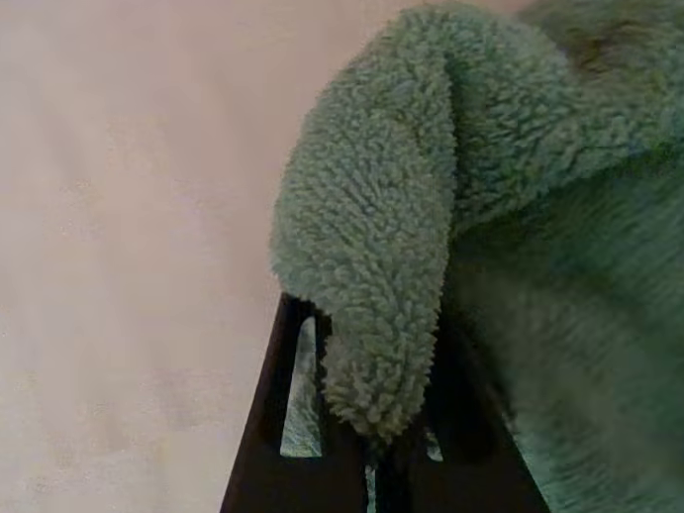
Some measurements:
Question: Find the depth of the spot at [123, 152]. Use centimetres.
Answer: roughly 17.0 centimeters

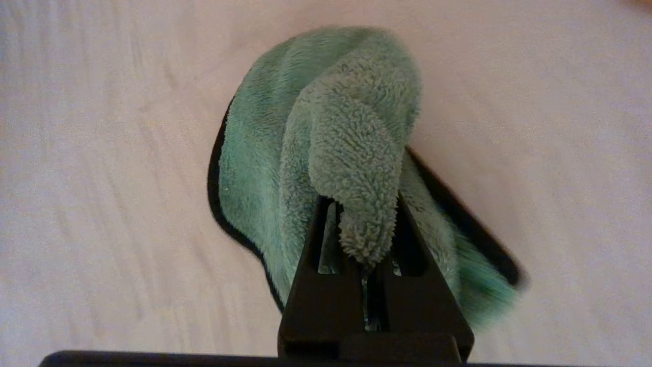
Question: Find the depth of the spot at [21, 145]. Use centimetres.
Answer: roughly 23.7 centimeters

